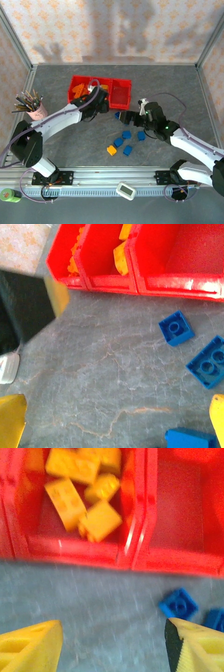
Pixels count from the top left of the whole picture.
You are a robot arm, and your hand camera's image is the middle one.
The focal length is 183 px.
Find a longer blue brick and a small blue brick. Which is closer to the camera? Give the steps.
Longer blue brick: pixel (215, 361), depth ≈ 18.5 cm
Small blue brick: pixel (176, 328), depth ≈ 23.2 cm
Compare the depths: 18.5 < 23.2
Closer to the camera: longer blue brick
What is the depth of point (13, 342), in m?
0.145
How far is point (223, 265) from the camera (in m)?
0.226
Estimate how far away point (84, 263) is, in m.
0.315
